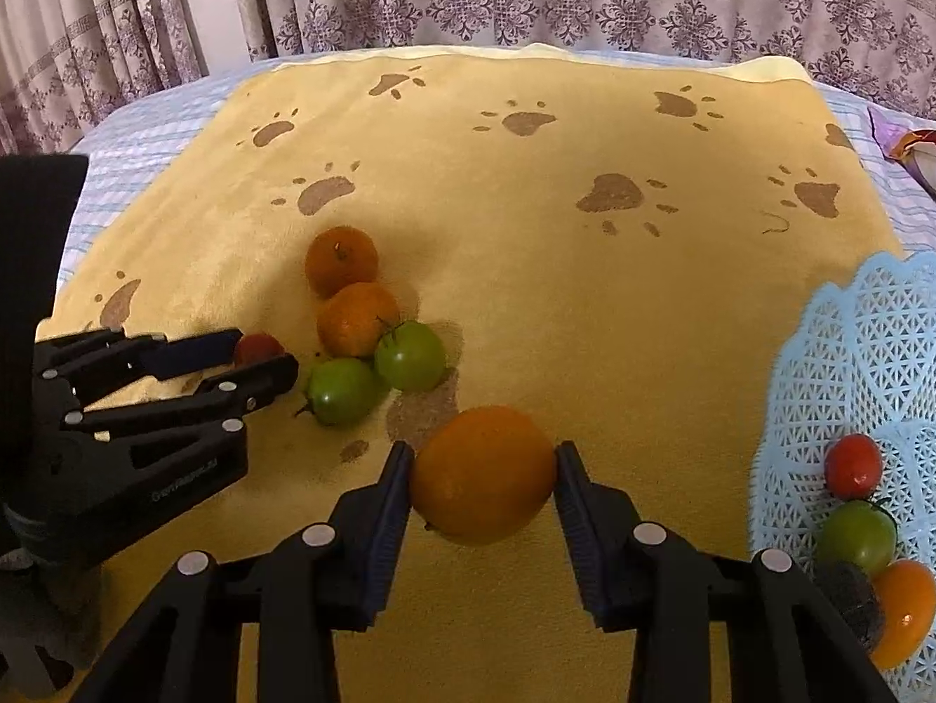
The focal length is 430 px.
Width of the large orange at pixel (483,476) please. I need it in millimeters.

About 37 millimeters, judging by the image.

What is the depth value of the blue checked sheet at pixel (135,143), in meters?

About 0.411 meters.

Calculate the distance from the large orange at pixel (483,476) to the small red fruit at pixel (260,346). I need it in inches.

Just about 5.4 inches.

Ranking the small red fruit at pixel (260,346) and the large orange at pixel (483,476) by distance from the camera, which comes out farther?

The more distant is the small red fruit.

